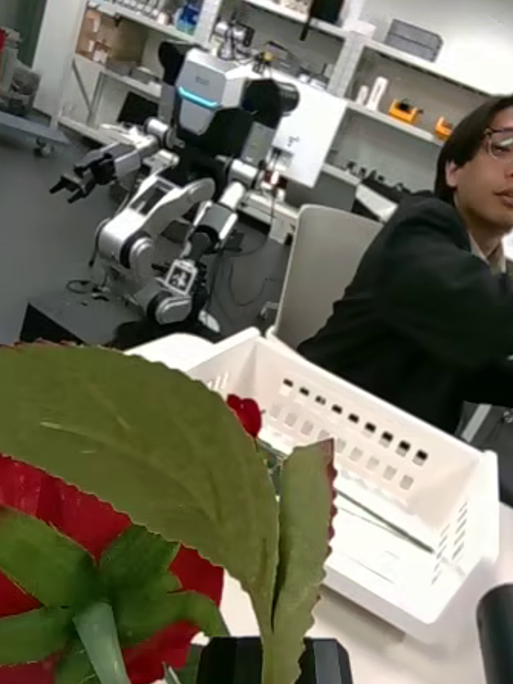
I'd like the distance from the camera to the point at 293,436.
Approximately 82.0 cm
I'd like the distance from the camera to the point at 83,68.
Approximately 646.4 cm
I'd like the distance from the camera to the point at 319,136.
Approximately 281.3 cm
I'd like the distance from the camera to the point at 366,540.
Approximately 67.2 cm
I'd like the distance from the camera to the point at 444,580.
Approximately 60.0 cm
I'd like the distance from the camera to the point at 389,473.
Approximately 78.4 cm
